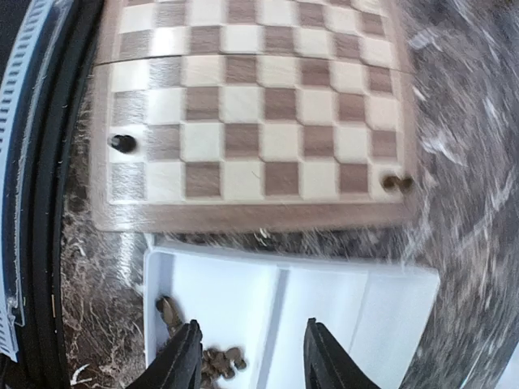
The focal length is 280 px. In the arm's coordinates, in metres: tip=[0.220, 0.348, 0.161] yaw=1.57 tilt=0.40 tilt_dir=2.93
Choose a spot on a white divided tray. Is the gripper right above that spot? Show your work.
White divided tray: pixel (253, 301)
Spot straight below the gripper: (239, 249)
Gap right in the picture ≈ 0.012 m
Gap up in the picture ≈ -0.053 m
Picture right, in the arm's axes = (cos(yaw), sin(yaw)) = (cos(1.57), sin(1.57)) = (0.001, 1.000)
Picture up, in the arm's axes = (-sin(yaw), cos(yaw)) = (-1.000, 0.001)
Move = gap right × picture right + gap up × picture up = 0.012 × (0.001, 1.000) + (-0.053) × (-1.000, 0.001) = (0.053, 0.012) m
Goal = tip + move = (0.220, 0.348) + (0.053, 0.012) = (0.273, 0.360) m
Length of the move = √(0.053² + 0.012²) = 0.054 m
Lined up (within 0.02 m)? 0.054 ≥ 0.02, so no
